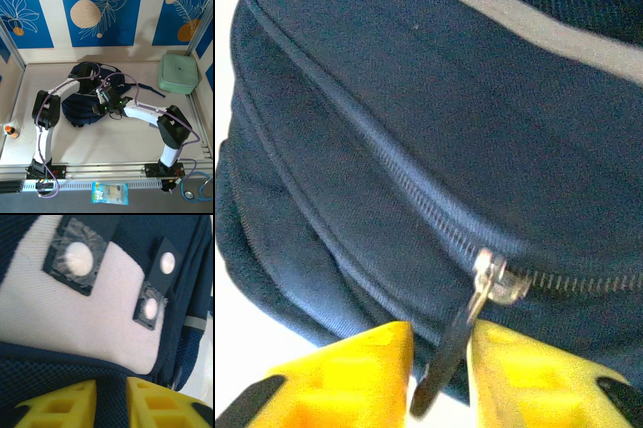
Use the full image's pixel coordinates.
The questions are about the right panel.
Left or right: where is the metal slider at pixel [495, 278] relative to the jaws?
right
